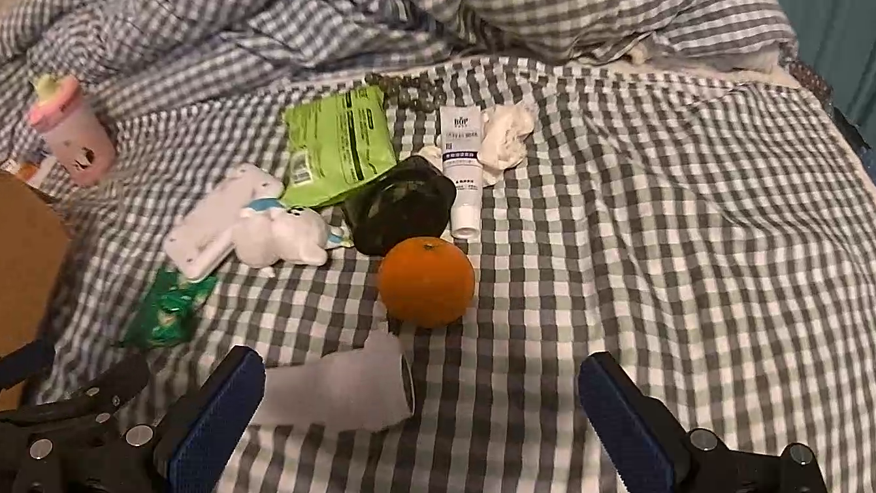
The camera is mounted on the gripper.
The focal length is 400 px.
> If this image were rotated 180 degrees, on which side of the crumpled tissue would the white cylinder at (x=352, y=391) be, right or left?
Right
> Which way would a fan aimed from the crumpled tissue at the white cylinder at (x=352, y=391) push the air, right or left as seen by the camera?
Left
